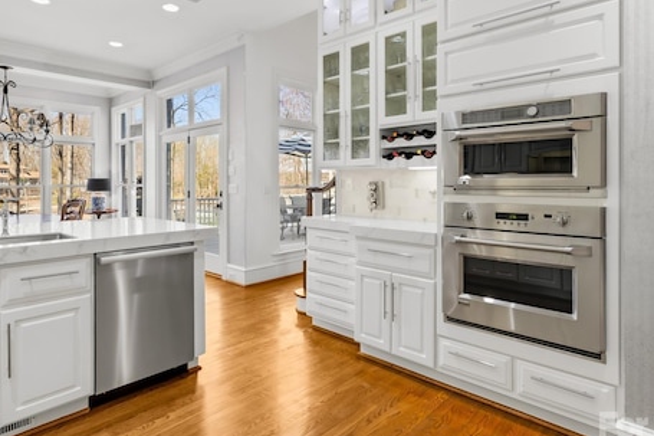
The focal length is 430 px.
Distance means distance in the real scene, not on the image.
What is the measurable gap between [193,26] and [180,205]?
255 centimetres

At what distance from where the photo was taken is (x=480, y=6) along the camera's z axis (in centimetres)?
242

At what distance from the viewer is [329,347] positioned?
3.29 meters

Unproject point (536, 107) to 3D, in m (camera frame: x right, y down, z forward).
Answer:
(1.04, -0.56, 2.23)

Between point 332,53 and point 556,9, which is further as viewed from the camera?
point 332,53

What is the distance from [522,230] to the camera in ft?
7.63

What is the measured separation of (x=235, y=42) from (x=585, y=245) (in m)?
4.45

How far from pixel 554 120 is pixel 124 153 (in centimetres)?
728

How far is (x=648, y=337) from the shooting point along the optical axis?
1.99 m

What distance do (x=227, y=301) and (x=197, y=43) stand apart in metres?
3.42

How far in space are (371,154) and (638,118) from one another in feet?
5.78

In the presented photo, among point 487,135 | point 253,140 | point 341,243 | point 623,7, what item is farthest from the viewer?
point 253,140

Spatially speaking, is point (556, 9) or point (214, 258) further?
point (214, 258)

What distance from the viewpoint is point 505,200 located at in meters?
2.39

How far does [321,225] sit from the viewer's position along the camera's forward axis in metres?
3.52

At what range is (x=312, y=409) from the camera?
2.41 meters

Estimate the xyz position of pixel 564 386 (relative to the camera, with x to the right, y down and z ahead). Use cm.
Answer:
(113, 80, 224)

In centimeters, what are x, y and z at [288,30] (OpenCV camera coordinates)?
(-53, -250, 552)

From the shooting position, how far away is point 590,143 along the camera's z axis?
6.86ft

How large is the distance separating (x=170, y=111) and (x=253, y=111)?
6.70 ft

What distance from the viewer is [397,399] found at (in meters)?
2.58

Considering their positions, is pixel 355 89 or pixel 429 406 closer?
pixel 429 406

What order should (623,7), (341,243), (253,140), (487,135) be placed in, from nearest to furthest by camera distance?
(623,7) → (487,135) → (341,243) → (253,140)
